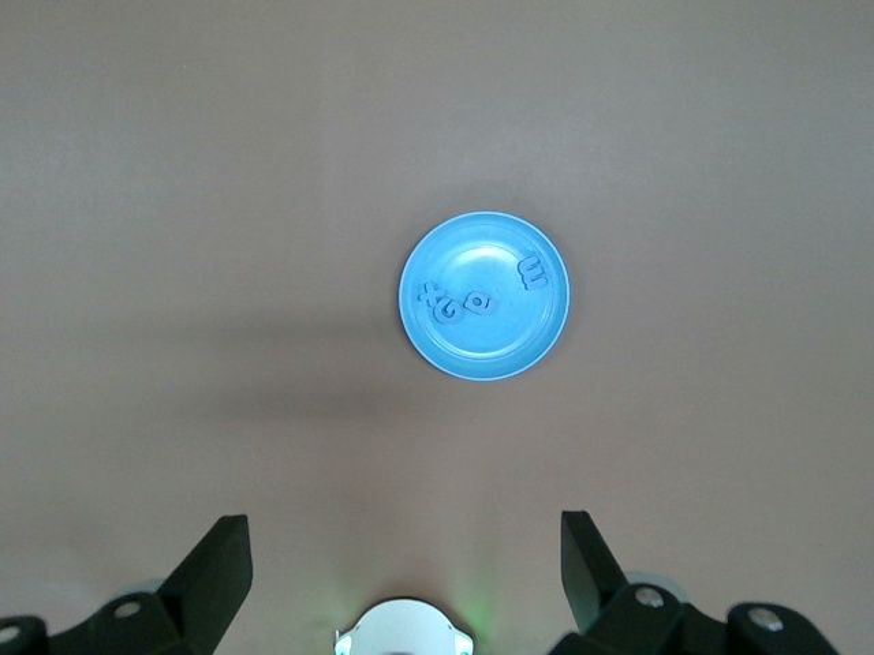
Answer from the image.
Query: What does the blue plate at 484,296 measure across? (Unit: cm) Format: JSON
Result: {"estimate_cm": 19.7}
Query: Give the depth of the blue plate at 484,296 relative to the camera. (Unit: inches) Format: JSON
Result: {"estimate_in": 24.8}
